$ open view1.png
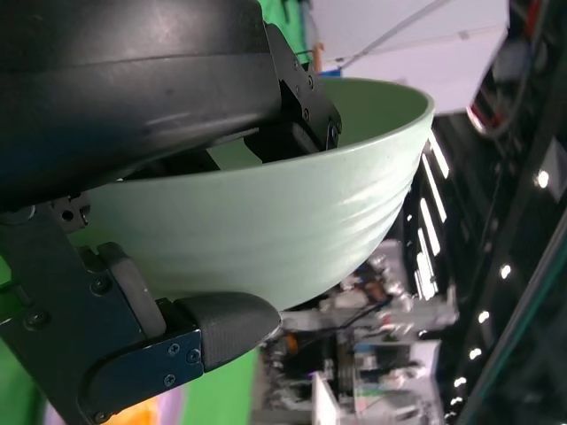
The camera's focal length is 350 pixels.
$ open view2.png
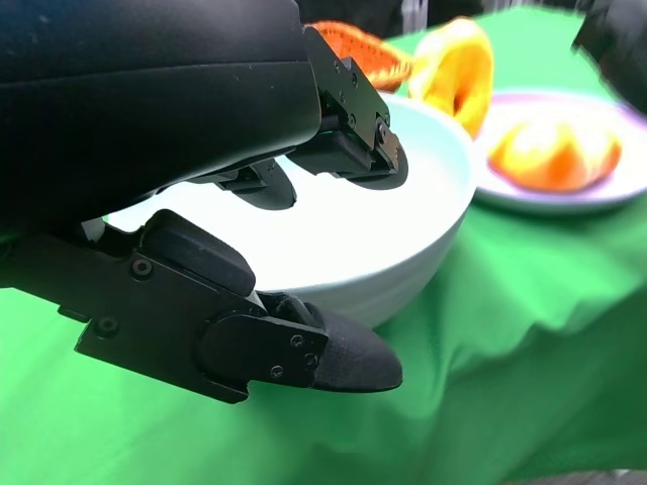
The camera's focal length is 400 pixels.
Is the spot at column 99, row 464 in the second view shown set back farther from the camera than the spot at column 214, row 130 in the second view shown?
yes

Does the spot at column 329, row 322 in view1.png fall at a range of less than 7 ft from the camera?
no

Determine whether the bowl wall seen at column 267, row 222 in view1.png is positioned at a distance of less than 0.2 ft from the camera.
no

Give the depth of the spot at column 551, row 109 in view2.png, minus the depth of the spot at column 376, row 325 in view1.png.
-7.5 ft

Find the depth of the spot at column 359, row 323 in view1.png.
8.9 ft

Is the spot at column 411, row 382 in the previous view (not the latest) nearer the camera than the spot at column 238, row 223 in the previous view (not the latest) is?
no

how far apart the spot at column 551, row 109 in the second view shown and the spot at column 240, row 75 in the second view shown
1.5 ft

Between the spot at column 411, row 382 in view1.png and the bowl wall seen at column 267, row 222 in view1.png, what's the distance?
12.9 ft

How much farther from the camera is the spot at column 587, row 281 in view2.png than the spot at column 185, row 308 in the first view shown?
0.6 ft

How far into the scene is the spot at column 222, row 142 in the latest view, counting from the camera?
0.2 ft

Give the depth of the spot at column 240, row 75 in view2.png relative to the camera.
0.2 ft

